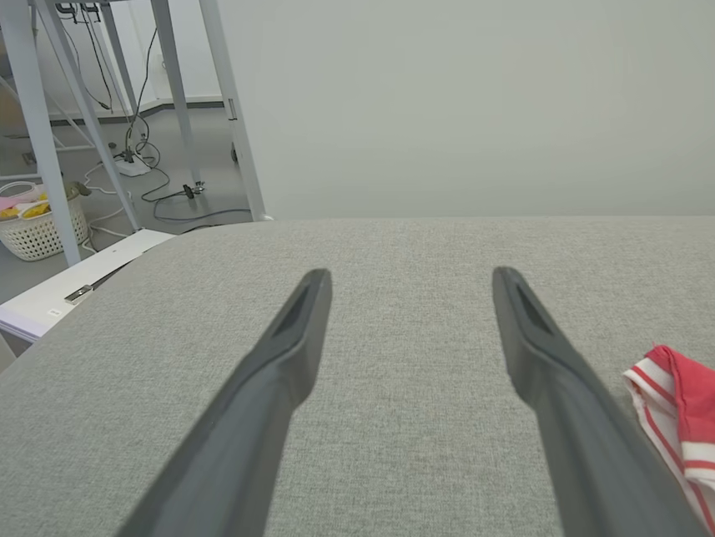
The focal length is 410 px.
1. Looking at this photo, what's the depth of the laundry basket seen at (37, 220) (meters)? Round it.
~1.24 meters
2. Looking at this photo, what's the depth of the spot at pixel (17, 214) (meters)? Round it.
~1.23 meters
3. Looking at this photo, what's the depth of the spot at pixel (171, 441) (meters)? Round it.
~0.25 meters
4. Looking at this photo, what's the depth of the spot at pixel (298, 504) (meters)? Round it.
~0.21 meters
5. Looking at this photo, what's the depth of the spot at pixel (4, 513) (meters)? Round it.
~0.22 meters
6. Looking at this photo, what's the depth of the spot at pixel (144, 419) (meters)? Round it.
~0.26 meters
